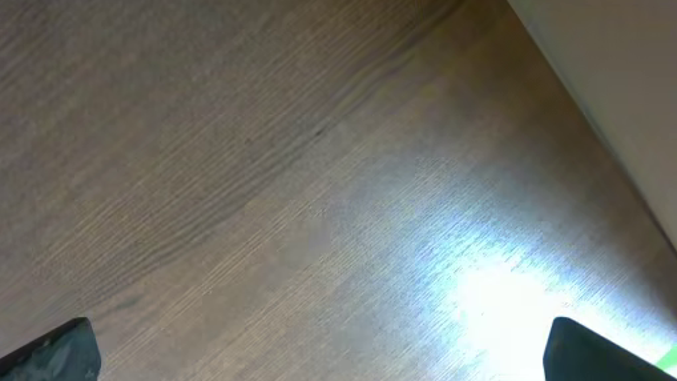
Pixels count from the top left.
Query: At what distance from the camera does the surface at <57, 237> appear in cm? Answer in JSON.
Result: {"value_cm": 31.0}
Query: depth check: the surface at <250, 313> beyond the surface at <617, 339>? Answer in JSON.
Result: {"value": false}
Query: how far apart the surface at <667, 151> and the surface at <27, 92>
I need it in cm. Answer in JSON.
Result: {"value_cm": 46.6}
